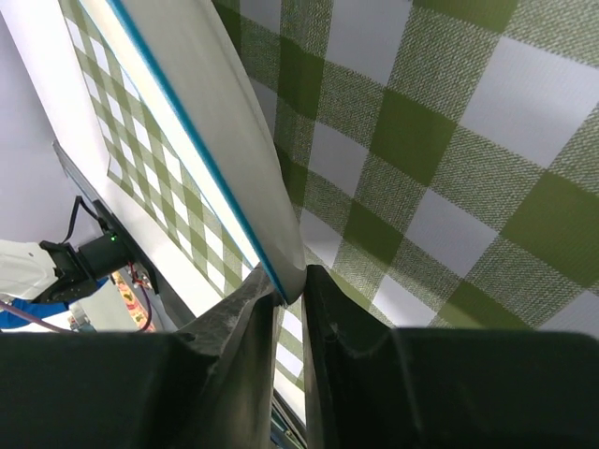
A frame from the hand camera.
The camera is separated from point 358,152 by 0.133 m.
The Euclidean distance from point 457,136 to point 541,36 measures 0.030 m.
The segment joining point 19,43 and point 161,195 has a length of 0.398 m.
The distance from the camera to point 161,195 is 0.340 m.
Relative to the camera, point 457,136 sits at a depth of 0.103 m.
Between point 541,36 and point 19,43, the one closer to the camera is point 541,36.
